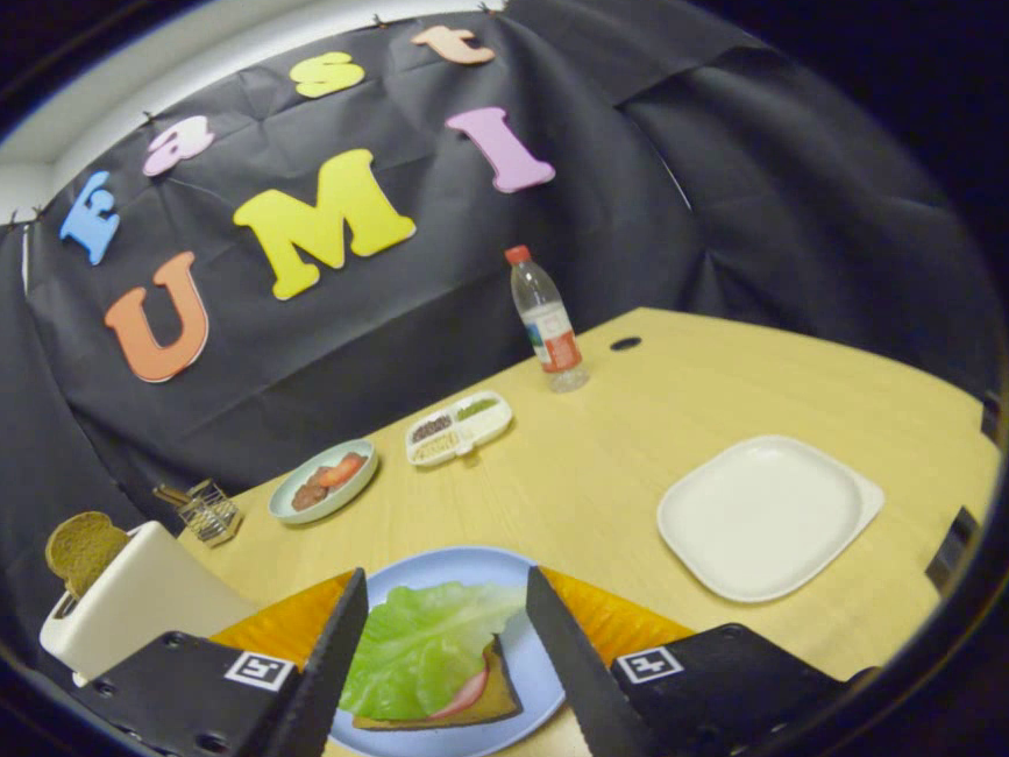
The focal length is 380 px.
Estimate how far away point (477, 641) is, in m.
0.185
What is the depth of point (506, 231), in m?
0.781
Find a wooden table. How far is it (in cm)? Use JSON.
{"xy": [606, 473], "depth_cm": 33.3}
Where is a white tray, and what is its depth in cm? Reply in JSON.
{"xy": [764, 517], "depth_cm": 18.1}
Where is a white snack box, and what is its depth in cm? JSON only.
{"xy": [460, 429], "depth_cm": 54.9}
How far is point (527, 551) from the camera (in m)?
0.283
